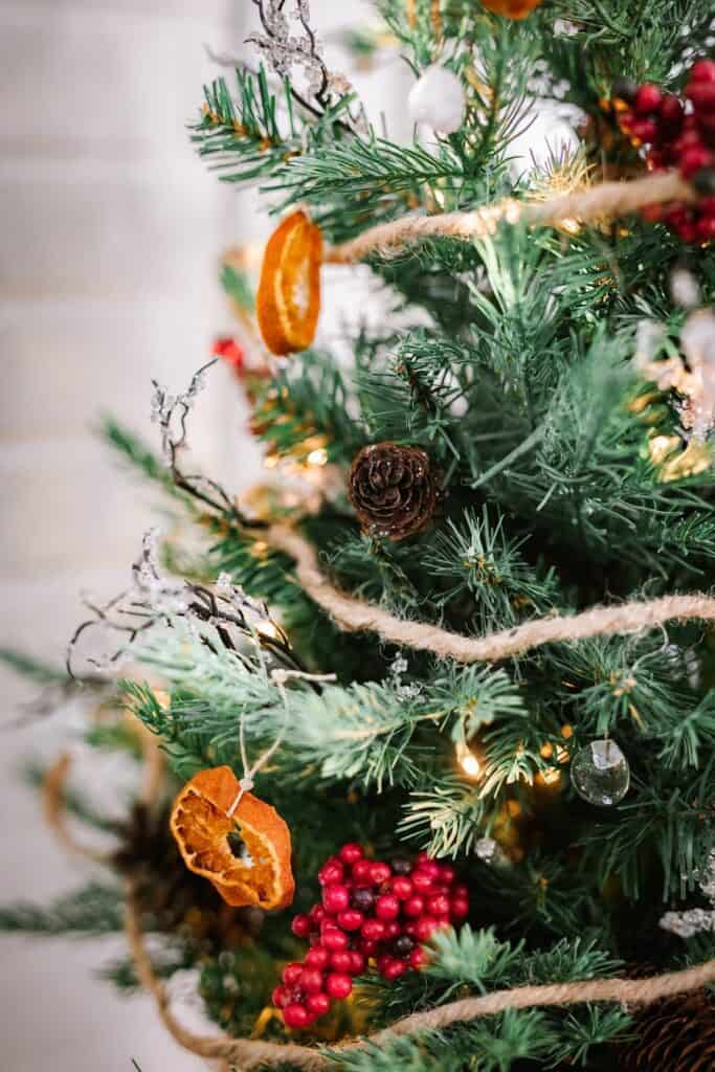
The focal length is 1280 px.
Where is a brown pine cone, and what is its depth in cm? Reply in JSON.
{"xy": [393, 490], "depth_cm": 56.7}
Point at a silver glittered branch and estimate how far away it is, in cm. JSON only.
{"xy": [182, 605], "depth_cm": 51.9}
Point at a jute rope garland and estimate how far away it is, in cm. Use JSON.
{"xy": [517, 210], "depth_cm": 52.9}
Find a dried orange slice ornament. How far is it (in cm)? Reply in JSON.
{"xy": [291, 285], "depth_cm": 59.8}
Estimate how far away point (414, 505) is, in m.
0.569
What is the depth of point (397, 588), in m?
0.607
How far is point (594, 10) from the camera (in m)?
0.553
